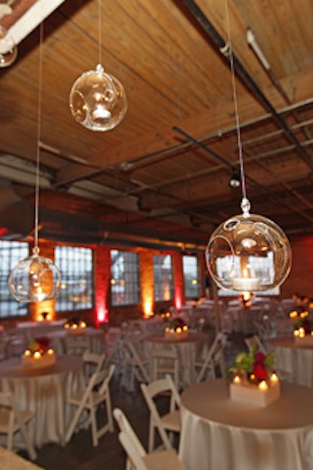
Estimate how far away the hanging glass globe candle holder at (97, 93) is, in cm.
159.3
